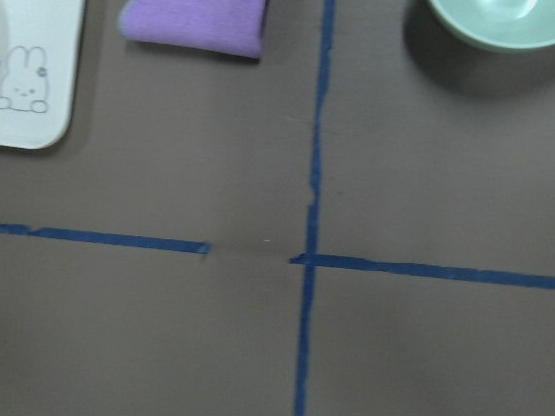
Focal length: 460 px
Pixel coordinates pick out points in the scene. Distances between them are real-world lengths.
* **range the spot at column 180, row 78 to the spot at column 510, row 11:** 280 millimetres
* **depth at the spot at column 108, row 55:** 427 millimetres
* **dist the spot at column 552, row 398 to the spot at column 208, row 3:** 419 millimetres
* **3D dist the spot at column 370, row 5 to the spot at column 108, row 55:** 242 millimetres
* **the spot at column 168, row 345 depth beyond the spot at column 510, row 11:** 68 millimetres
